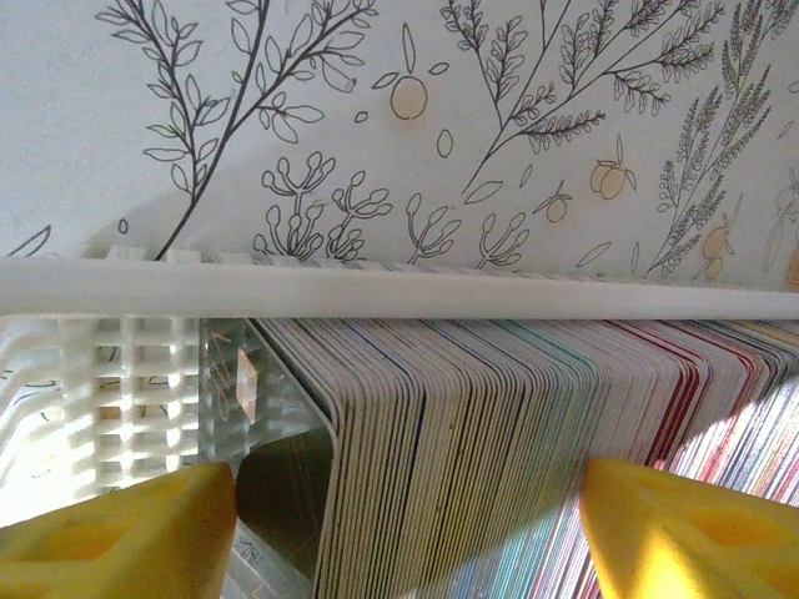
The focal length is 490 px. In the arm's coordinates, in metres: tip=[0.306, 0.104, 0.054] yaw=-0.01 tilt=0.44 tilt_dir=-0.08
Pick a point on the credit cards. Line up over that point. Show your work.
Credit cards: at (499, 462)
Spot straight below the gripper: (409, 484)
Gap right in the image ≈ 0.010 m
Gap up in the image ≈ 0.014 m
Image right, in the arm's axes = (cos(yaw), sin(yaw)) = (cos(-0.01), sin(-0.01)) = (1.000, -0.010)
Image up, in the arm's axes = (-sin(yaw), cos(yaw)) = (0.010, 1.000)
Move = gap right · image right + gap up · image up = 0.010 · (1.000, -0.010) + 0.014 · (0.010, 1.000) = (0.010, 0.014) m
Goal = tip + move = (0.306, 0.104) + (0.010, 0.014) = (0.316, 0.118) m
Distance to move = √(0.010² + 0.014²) = 0.017 m
Lined up before moving (within 0.02 m)? 0.017 < 0.02, so yes
